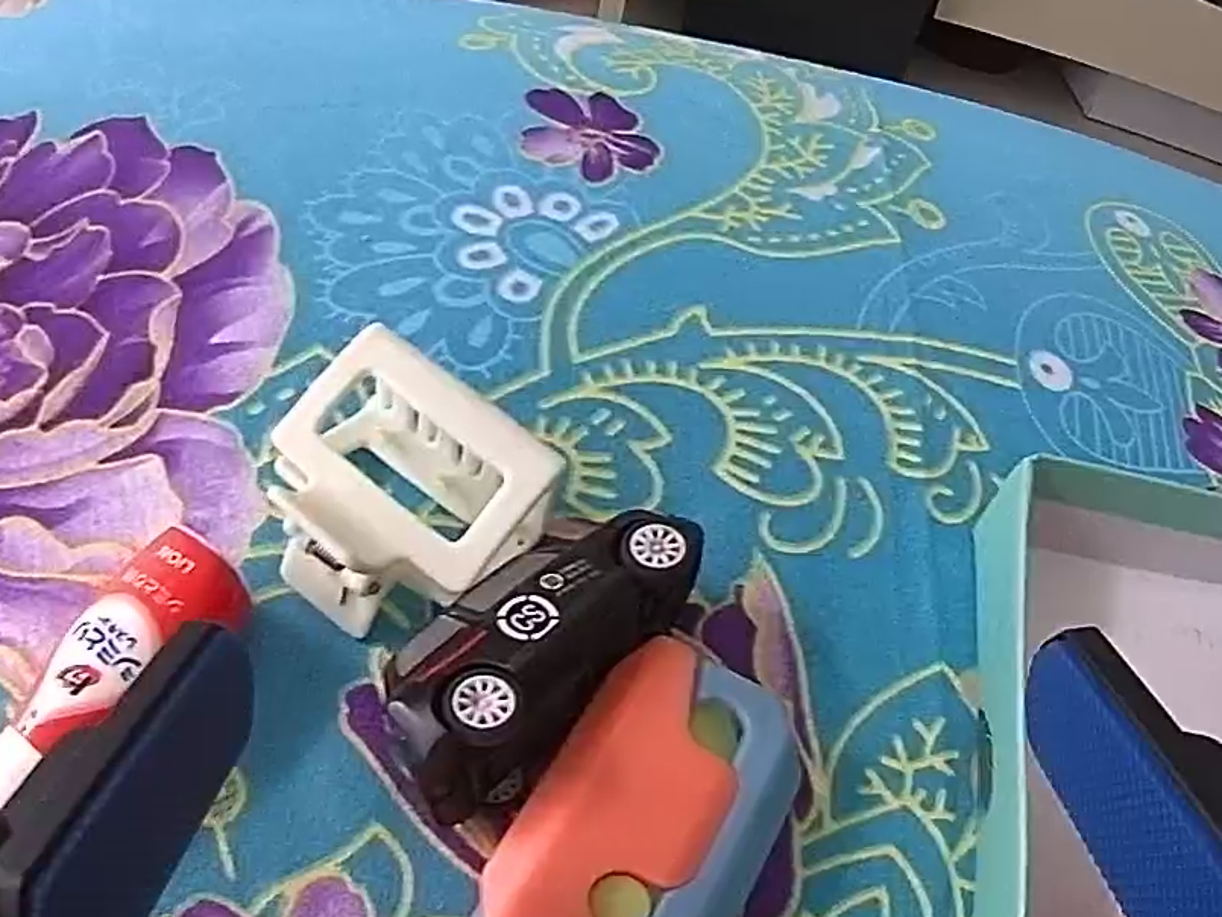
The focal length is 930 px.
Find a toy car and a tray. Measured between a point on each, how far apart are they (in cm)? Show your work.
Toy car: at (553, 658), depth ≈ 14.9 cm
Tray: at (995, 743), depth ≈ 16.1 cm
Offset in the image plane ≈ 8.8 cm
Depth offset = 16.1 − 14.9 = 1.2 cm
Straight-line distance = √(offset in the image plane² + depth offset²) = √(8.8² + 1.2²) = 8.9 cm
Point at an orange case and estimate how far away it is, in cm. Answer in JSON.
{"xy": [630, 850], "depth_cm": 13.8}
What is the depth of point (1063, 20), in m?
1.175
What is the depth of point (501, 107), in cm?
28.8
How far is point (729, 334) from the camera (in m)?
0.243
